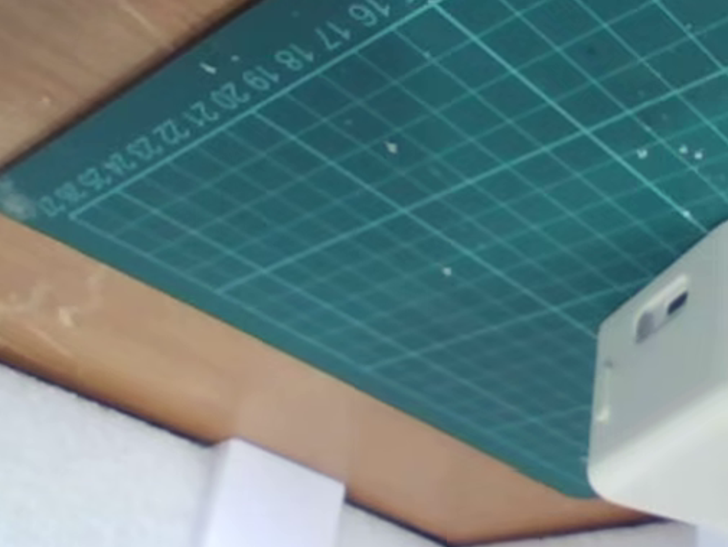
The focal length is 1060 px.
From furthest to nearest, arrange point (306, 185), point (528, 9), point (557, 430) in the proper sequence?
point (557, 430), point (306, 185), point (528, 9)

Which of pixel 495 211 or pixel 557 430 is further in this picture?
pixel 557 430

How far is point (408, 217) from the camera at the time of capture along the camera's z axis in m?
0.34

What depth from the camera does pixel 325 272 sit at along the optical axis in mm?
382

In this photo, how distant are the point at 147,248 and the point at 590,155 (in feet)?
0.57

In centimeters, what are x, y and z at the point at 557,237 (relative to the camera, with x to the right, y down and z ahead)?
(6.0, -1.1, 33.2)

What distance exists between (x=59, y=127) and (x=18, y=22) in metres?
0.05

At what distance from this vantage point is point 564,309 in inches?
14.59

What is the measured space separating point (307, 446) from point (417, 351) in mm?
145

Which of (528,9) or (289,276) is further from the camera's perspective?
(289,276)

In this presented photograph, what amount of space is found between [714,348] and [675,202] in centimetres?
4.4

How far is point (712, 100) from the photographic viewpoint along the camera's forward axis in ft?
0.86

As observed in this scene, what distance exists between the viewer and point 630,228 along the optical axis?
0.32 m

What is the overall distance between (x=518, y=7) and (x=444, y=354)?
195 millimetres

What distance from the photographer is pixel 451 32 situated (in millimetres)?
262

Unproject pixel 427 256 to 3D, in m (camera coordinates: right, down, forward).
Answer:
(0.021, -0.006, 0.357)

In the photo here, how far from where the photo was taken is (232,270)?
1.291ft

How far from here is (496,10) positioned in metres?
0.25

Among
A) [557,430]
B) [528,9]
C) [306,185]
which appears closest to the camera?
[528,9]

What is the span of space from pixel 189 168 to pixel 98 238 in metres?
0.07

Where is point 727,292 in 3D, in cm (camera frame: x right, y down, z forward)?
(10.3, 0.5, 29.4)

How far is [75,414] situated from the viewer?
1.693 ft
